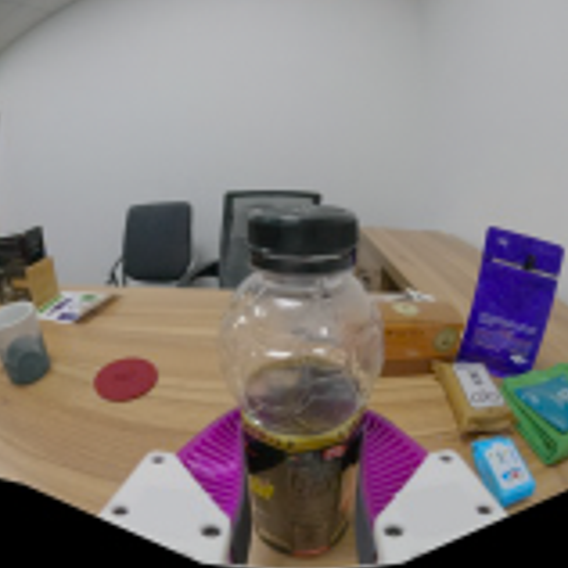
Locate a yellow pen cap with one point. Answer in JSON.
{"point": null}

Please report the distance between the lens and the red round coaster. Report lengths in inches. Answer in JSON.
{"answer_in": 14.3}

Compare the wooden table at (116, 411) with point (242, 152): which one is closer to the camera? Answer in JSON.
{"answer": "wooden table at (116, 411)"}

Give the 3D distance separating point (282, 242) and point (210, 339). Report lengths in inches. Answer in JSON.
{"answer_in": 15.7}

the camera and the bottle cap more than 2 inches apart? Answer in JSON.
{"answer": true}

